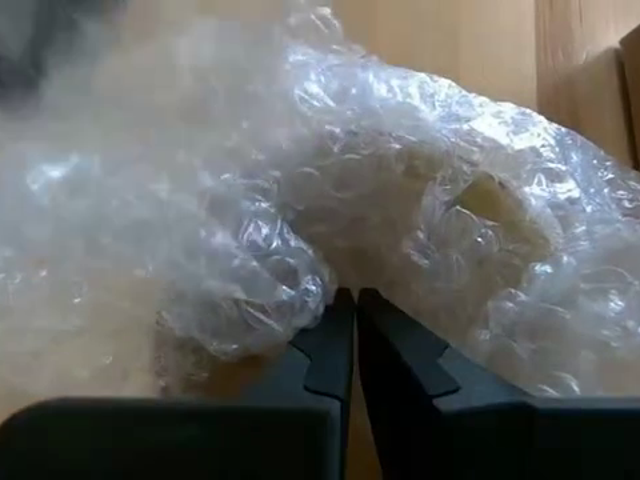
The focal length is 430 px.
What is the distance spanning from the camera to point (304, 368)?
0.215 feet

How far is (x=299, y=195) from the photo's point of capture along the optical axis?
119 millimetres

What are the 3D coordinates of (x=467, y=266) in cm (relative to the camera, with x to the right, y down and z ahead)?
(3.9, 0.7, 11.4)

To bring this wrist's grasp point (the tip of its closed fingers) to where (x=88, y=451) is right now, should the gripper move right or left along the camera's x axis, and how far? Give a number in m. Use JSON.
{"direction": "left", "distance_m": 0.031}

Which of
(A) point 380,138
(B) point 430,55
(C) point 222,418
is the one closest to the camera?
(C) point 222,418

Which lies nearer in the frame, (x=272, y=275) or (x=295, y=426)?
(x=295, y=426)

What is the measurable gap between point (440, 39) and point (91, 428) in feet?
0.75

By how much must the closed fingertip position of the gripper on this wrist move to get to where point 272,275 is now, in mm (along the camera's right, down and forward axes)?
(-24, -10, 4)

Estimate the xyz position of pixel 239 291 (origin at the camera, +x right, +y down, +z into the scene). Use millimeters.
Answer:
(-21, 13, 113)

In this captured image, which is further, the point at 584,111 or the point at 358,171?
the point at 584,111

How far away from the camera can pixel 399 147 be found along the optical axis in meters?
0.11

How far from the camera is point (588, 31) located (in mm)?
235

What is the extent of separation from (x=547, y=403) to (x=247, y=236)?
91 millimetres

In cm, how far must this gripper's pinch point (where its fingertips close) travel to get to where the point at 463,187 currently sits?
4.3

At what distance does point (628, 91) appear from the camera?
0.765ft

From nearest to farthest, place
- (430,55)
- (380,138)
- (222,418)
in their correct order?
(222,418) < (380,138) < (430,55)

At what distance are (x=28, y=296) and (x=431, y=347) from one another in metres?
0.13

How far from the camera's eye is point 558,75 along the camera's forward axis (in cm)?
22.5

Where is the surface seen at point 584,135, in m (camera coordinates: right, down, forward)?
(0.137, -0.054, 0.222)

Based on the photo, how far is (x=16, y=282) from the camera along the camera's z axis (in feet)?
0.47

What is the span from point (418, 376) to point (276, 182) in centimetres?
7.0

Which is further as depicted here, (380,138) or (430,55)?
(430,55)

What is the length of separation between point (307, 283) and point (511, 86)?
0.17 meters

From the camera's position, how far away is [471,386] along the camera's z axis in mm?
60

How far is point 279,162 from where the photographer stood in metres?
0.12

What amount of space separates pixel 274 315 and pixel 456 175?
2.36 inches

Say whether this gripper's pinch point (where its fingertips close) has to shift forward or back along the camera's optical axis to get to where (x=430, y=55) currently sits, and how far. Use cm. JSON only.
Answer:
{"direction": "forward", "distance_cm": 10.2}
